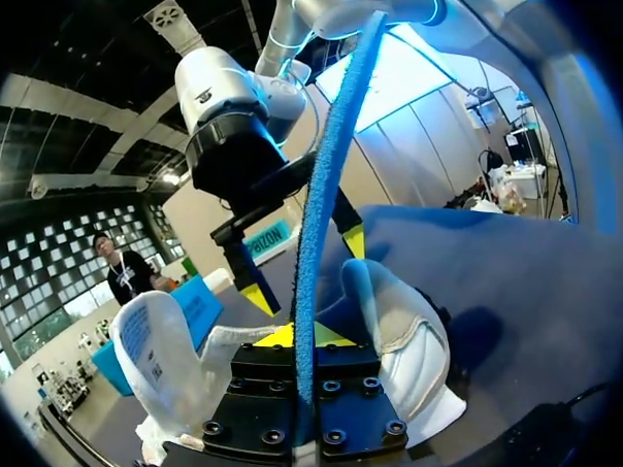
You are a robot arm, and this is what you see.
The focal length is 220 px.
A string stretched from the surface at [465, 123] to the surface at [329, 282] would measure 275 centimetres.
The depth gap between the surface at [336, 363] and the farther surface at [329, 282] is 33 centimetres.
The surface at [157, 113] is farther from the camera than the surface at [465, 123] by 190 centimetres.
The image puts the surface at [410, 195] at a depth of 205 centimetres.
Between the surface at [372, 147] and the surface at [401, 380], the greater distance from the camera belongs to the surface at [372, 147].
